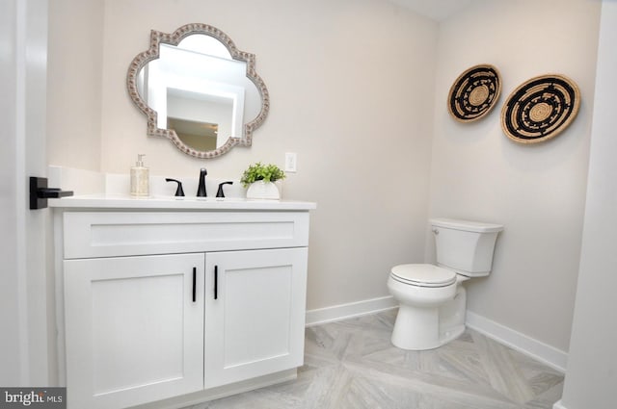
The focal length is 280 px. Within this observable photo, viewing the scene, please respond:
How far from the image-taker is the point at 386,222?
2.19 meters

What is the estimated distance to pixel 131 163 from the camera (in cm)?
144

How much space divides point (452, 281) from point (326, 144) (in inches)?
45.5

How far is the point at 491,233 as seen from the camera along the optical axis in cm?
180

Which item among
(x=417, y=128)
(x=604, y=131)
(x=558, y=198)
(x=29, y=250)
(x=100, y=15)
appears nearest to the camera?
(x=29, y=250)

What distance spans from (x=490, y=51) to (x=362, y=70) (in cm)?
88

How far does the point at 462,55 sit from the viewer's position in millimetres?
2131

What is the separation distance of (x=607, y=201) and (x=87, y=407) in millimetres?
2020

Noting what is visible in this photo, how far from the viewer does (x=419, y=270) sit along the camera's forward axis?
5.73 ft

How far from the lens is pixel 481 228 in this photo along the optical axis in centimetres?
174

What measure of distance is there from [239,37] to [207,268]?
1.31 metres

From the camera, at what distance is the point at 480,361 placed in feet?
5.23

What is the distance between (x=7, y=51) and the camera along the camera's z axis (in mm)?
467

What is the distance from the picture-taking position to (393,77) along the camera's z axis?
2.14 m

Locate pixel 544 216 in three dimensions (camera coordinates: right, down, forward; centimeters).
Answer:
(138, 7, 165)

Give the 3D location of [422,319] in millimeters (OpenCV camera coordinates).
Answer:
(685, 688, 1690)

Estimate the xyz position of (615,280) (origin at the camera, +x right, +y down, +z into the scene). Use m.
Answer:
(1.12, 0.28, 1.03)

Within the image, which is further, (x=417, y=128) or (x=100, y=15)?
(x=417, y=128)

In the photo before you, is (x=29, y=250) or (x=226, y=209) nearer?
(x=29, y=250)

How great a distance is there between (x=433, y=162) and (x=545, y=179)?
0.80 m

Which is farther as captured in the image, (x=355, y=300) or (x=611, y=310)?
(x=355, y=300)

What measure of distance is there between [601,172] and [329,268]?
145 cm

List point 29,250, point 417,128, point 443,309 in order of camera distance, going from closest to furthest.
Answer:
point 29,250, point 443,309, point 417,128
